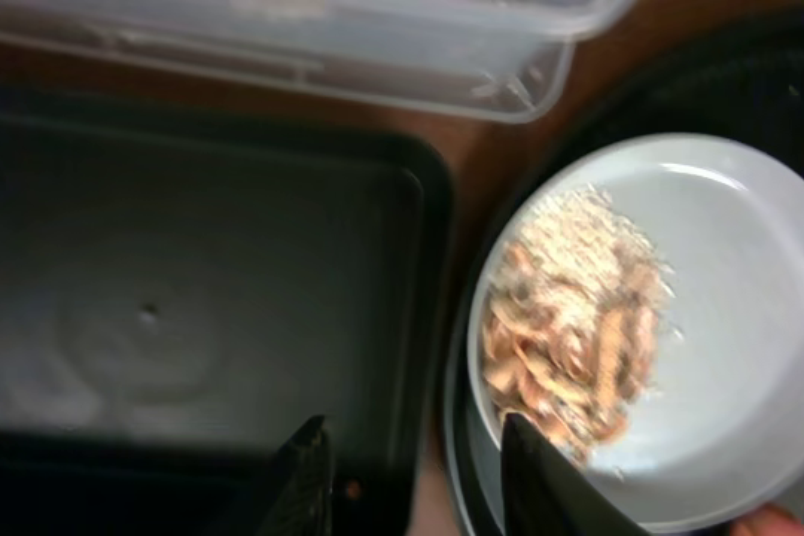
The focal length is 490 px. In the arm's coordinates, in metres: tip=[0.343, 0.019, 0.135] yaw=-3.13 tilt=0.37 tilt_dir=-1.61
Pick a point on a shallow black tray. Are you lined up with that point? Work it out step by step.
Shallow black tray: pixel (168, 300)
Going straight down, the gripper lands at: (413, 313)
Gap right in the image ≈ -0.117 m
Gap up in the image ≈ 0.005 m
Image right, in the arm's axes = (cos(yaw), sin(yaw)) = (cos(-3.13), sin(-3.13)) = (-1.000, -0.012)
Image up, in the arm's axes = (-sin(yaw), cos(yaw)) = (0.012, -1.000)
Move = gap right × image right + gap up × image up = -0.117 × (-1.000, -0.012) + 0.005 × (0.012, -1.000) = (0.117, -0.004) m
Target = tip + move = (0.343, 0.019) + (0.117, -0.004) = (0.460, 0.015) m
Length of the move = √(0.117² + (-0.004)²) = 0.117 m
Lined up (within 0.02 m)? 0.117 ≥ 0.02, so no
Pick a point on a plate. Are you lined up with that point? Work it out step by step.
Plate: pixel (748, 300)
Going straight down, the gripper lands at: (413, 313)
Gap right in the image ≈ 0.166 m
Gap up in the image ≈ 0.007 m
Image right, in the arm's axes = (cos(yaw), sin(yaw)) = (cos(-3.13), sin(-3.13)) = (-1.000, -0.012)
Image up, in the arm's axes = (-sin(yaw), cos(yaw)) = (0.012, -1.000)
Move = gap right × image right + gap up × image up = 0.166 × (-1.000, -0.012) + 0.007 × (0.012, -1.000) = (-0.166, -0.009) m
Target = tip + move = (0.343, 0.019) + (-0.166, -0.009) = (0.177, 0.010) m
Length of the move = √((-0.166)² + (-0.009)²) = 0.166 m
Lined up (within 0.02 m)? 0.166 ≥ 0.02, so no
